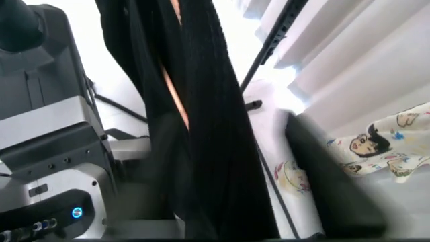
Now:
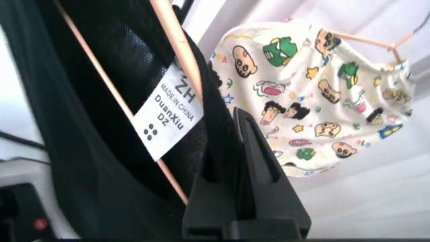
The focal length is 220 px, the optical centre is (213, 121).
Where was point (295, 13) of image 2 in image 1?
out of view
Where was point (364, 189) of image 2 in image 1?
out of view
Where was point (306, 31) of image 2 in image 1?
out of view
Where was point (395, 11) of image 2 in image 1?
out of view
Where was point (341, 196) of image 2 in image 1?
out of view
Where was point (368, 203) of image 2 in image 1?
out of view
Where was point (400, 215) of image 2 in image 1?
out of view
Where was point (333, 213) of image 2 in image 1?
out of view
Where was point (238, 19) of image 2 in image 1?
out of view
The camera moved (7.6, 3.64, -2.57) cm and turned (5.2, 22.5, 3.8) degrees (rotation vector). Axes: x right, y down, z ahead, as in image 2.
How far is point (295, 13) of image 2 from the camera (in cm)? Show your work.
In image 1: out of view, so can't triangulate
Estimated depth ≈ 77.3 cm
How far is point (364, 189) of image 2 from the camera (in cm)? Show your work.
In image 1: out of view, so can't triangulate
Estimated depth ≈ 74.4 cm
